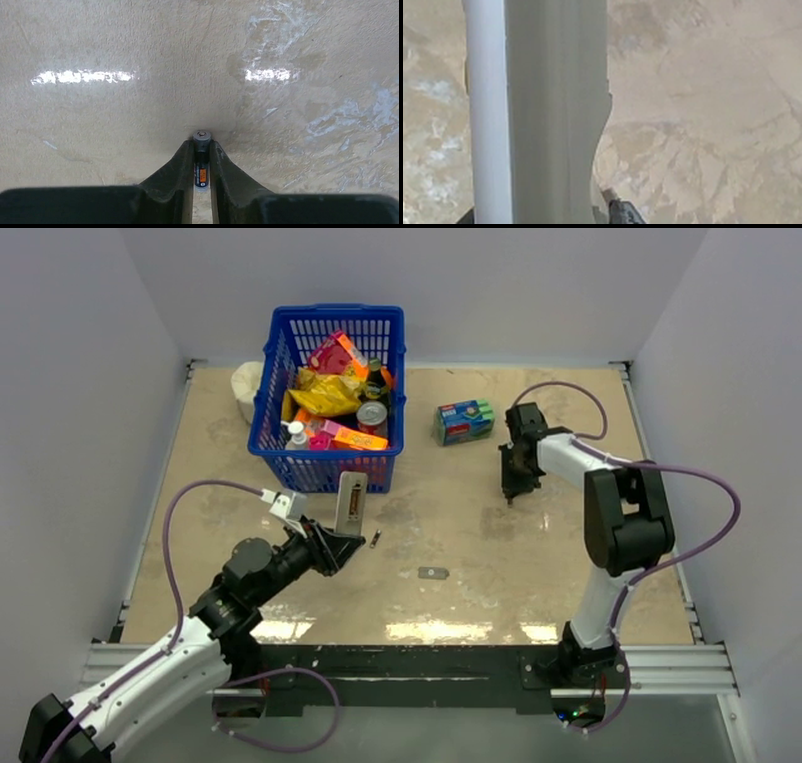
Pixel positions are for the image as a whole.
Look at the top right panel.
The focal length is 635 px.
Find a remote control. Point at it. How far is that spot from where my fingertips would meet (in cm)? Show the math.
Where the fingertips would meet: at (558, 212), depth ≈ 14.8 cm
Remote control: at (530, 5), depth ≈ 8.8 cm
Forward = object depth - fingertip depth = 8.8 - 14.8 = -6.0 cm
Right of the fingertips ≈ -0.1 cm
Down from the fingertips ≈ -3.9 cm
Distance = √(forward² + right² + down²) = √((-6.0)² + (-0.1)² + (-3.9)²) = 7.2 cm
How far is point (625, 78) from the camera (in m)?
0.434
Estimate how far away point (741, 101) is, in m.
0.509
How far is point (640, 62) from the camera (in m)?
0.453
